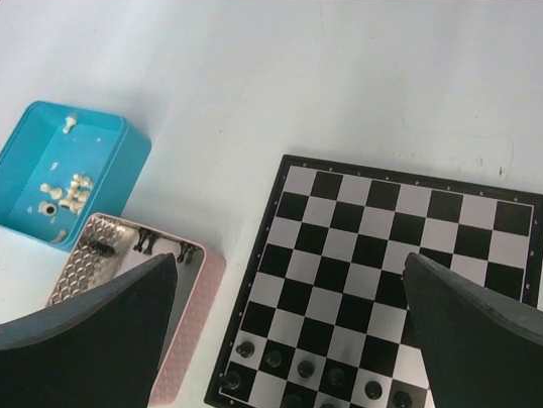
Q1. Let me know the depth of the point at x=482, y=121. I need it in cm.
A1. 41.7

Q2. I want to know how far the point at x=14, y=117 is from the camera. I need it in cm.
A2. 67.0

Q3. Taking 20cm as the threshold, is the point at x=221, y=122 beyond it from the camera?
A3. Yes

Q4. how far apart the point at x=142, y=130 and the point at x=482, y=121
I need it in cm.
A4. 43.7

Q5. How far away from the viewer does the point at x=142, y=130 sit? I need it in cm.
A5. 56.8

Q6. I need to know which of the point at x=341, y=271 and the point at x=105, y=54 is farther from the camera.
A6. point at x=105, y=54

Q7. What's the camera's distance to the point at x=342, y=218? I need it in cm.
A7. 41.3

